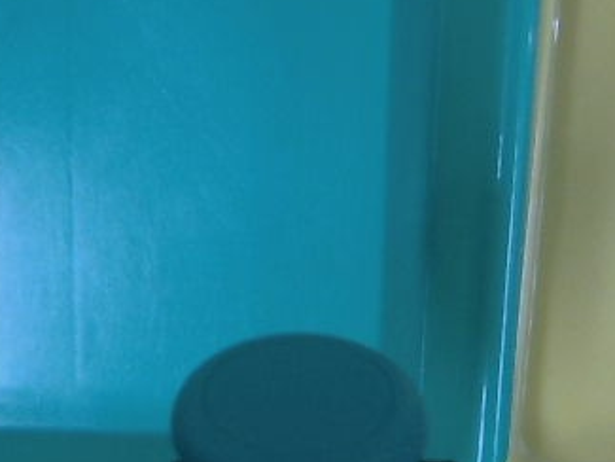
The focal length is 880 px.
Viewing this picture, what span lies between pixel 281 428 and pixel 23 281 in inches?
6.01

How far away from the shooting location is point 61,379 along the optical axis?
0.267m

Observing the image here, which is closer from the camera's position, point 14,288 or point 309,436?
point 309,436

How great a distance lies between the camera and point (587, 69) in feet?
0.848

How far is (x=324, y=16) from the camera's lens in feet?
0.815

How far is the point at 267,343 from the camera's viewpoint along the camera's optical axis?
148 millimetres

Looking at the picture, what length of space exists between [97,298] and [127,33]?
0.260 ft

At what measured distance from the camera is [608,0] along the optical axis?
25.5 cm

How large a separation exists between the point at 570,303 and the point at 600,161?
4.4 centimetres

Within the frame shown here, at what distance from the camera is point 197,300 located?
0.264 m

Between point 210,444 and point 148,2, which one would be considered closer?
point 210,444

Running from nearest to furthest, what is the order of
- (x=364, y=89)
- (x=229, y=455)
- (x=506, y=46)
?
1. (x=229, y=455)
2. (x=506, y=46)
3. (x=364, y=89)

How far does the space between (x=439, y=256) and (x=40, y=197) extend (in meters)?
0.118

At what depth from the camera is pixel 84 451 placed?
0.868 feet

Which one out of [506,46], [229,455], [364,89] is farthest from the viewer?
[364,89]

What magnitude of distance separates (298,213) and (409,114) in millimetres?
43

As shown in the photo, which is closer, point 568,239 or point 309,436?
point 309,436

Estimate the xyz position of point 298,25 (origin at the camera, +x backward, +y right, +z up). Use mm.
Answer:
(-249, -3, 58)

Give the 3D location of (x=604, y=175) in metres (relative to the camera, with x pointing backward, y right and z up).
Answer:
(-0.266, 0.087, 0.017)

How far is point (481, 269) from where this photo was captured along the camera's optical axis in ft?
0.793

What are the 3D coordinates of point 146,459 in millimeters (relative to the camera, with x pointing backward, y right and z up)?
(-263, -48, -68)

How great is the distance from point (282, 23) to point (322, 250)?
67 mm

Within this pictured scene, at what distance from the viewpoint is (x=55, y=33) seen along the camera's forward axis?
0.807ft
